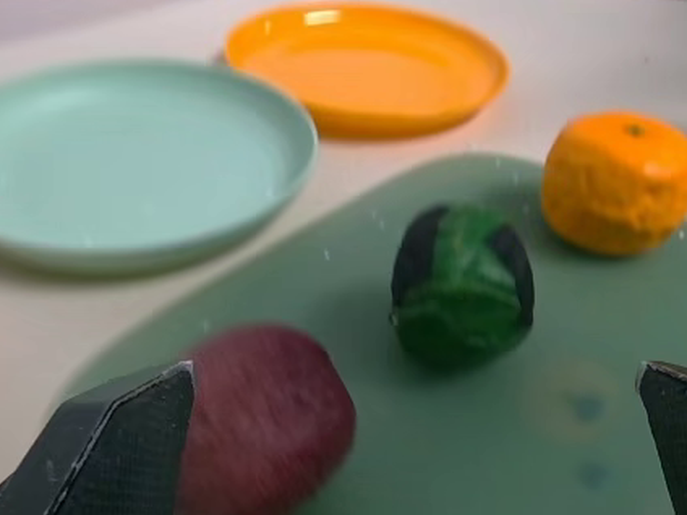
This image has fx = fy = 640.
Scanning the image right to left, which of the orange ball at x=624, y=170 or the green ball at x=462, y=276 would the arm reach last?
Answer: the green ball
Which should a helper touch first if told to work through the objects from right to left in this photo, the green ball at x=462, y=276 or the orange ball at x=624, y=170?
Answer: the orange ball
